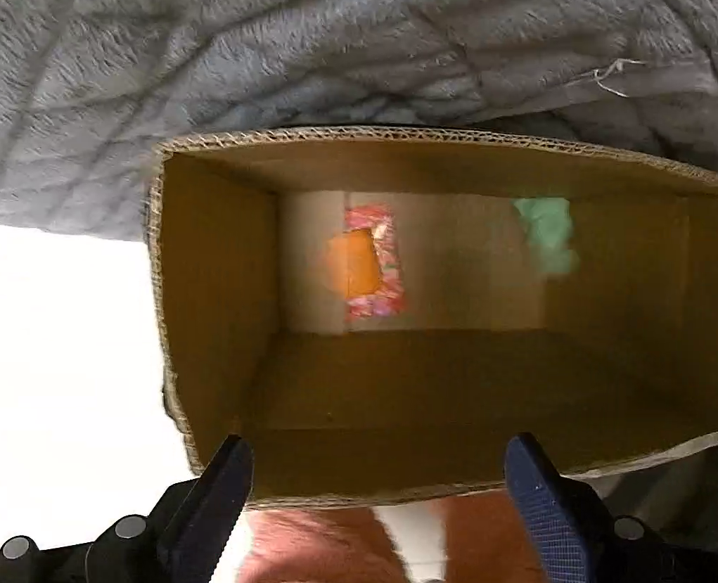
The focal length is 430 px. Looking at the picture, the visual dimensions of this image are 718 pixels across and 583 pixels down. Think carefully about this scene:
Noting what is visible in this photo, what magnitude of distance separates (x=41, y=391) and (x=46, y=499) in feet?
0.838

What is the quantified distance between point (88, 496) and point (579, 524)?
87.7cm

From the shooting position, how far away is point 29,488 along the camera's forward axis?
2.076 ft

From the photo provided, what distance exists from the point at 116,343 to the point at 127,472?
237mm

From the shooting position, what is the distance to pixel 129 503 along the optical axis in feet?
2.116

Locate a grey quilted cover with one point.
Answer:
(309, 20)

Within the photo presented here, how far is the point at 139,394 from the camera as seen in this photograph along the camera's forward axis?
619 millimetres

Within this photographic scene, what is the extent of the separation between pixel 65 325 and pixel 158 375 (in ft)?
0.631

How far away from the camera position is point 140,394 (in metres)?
0.619

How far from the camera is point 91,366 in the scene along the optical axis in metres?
0.608

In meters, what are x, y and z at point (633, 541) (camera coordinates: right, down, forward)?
(0.049, 0.044, 0.056)

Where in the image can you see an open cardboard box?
(625, 245)

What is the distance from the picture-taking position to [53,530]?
648mm

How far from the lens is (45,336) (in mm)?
598

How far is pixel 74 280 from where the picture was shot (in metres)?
0.589

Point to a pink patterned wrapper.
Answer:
[387,304]

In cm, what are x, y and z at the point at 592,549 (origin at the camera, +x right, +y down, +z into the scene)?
(4.1, 4.4, 5.7)
